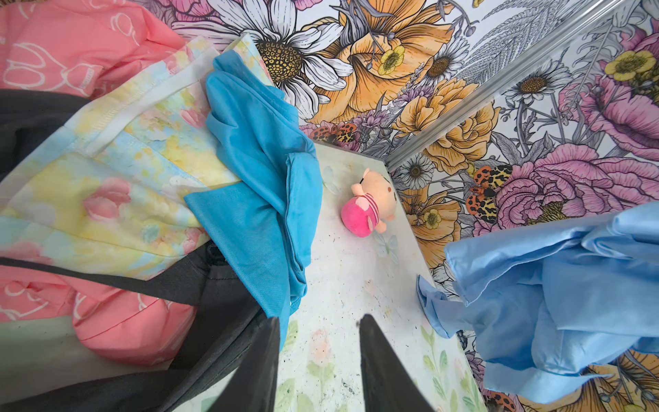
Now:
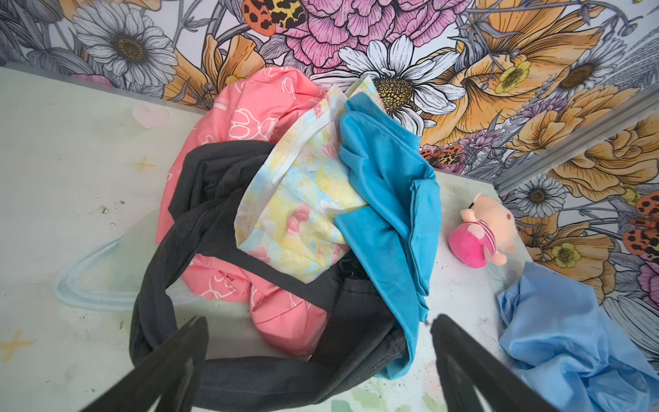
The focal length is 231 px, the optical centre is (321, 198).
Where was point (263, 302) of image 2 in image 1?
[97, 311]
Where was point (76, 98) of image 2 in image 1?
out of view
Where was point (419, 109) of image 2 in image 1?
[311, 83]
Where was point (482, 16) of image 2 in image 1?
out of view
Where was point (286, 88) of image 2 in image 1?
[119, 27]
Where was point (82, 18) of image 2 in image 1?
out of view
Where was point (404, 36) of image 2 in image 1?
out of view
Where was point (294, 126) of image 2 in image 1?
[134, 80]
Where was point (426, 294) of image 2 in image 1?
[301, 269]
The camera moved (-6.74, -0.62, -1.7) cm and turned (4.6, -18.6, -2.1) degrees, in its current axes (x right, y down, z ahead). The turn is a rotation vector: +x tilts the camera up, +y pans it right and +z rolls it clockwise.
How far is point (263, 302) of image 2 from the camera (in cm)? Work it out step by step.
In image 1: (97, 311)
Lens distortion: small, but non-square pixels can throw off triangulation
Estimated depth ≈ 28.8 cm
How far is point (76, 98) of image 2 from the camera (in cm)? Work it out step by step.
In image 1: out of view, so can't triangulate
Estimated depth ≈ 35.0 cm
